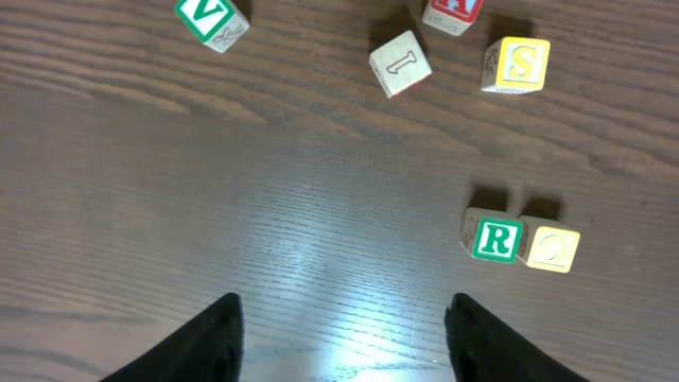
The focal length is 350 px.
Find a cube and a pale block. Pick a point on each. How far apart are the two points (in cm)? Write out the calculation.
Cube: pixel (399, 63), depth ≈ 21.7 cm
Pale block: pixel (550, 240), depth ≈ 23.3 cm
Gap in the image plane ≈ 15.5 cm
Depth gap = 23.3 - 21.7 = 1.6 cm
Distance = √(gap in the image plane² + depth gap²) = √(15.5² + 1.6²) = 15.6 cm
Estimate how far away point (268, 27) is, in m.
0.247
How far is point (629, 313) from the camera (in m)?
0.271
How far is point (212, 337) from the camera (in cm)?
7.5
